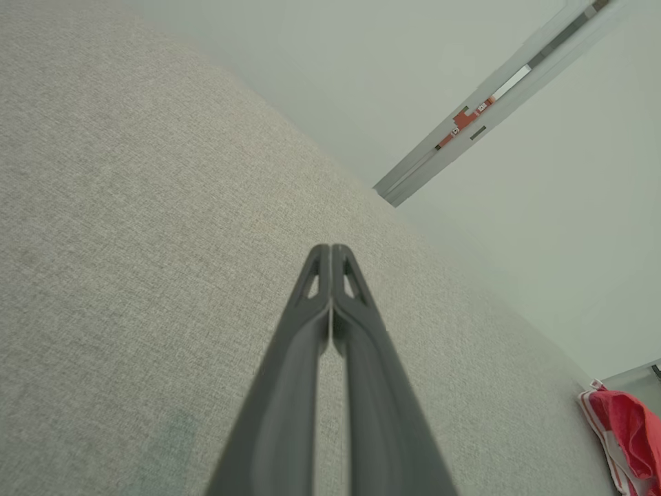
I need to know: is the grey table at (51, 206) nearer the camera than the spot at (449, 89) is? yes
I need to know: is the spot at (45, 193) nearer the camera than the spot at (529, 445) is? yes
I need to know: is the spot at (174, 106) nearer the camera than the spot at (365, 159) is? yes
